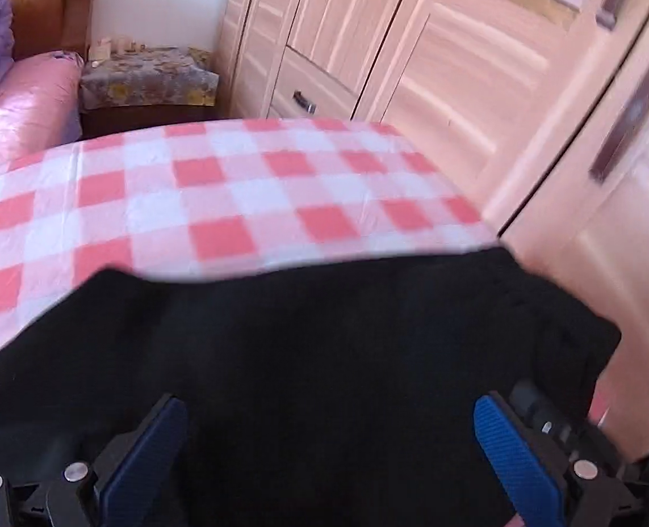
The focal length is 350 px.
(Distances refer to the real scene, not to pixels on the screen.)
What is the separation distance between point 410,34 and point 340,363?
0.572 meters

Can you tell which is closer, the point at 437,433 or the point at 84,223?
the point at 437,433

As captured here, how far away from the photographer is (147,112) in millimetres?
1142

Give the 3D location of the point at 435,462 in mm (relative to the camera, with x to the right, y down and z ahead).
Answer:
(77, 135, 205)

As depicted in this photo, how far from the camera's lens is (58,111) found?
2.337 ft

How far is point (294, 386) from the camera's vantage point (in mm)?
222

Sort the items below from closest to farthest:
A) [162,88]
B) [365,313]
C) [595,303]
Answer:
[365,313] < [595,303] < [162,88]

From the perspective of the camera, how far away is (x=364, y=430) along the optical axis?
0.214 metres

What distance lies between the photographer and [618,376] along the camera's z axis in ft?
1.054

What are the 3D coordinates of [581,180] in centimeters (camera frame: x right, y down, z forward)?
(31.8, -11.4, 34.6)

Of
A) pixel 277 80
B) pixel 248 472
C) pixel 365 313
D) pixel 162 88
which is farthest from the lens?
pixel 162 88

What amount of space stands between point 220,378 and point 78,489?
158 millimetres

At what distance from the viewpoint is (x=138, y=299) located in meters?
0.223

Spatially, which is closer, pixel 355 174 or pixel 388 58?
pixel 355 174

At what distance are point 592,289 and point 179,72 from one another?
1.380 meters

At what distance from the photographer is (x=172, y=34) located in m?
1.259

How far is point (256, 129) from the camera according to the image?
0.463m

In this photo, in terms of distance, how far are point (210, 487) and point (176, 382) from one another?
70 mm

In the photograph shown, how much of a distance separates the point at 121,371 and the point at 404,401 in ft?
0.648

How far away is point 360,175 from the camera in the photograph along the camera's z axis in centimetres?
45.2

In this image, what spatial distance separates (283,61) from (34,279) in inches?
35.52

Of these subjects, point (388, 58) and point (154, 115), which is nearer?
point (388, 58)

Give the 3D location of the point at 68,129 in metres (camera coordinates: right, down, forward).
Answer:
(-0.756, -0.423, 0.784)
